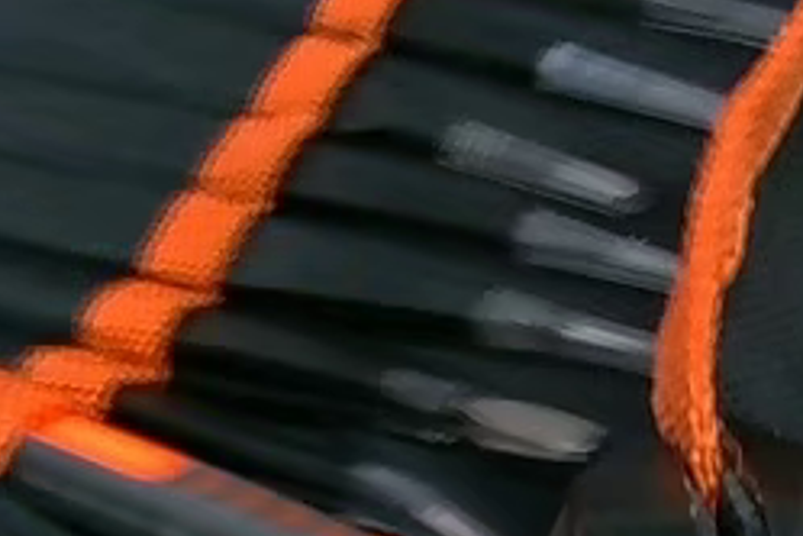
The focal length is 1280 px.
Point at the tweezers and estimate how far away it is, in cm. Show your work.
Position in the image: (585, 88)
Endpoints: (536, 61), (720, 109)
Span in the image = sqrt((720 - 536)**2 + (109 - 61)**2) = 190 px
Real span ~ 2.6 cm
Distance = focal length * real span / span in the image = 1280 * 2.6 / 190 = 17.5 cm
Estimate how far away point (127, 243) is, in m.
0.155
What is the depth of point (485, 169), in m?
0.160
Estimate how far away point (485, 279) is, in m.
0.150
